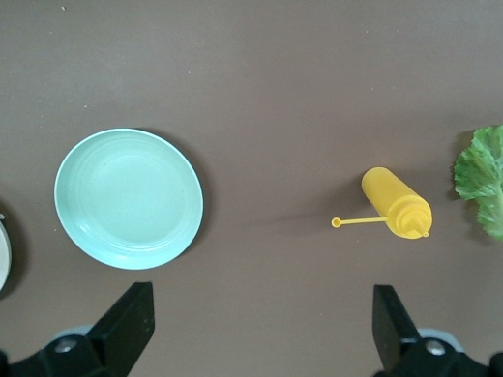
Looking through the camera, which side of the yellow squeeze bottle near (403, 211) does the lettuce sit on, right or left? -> right
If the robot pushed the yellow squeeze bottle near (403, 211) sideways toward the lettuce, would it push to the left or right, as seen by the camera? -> right
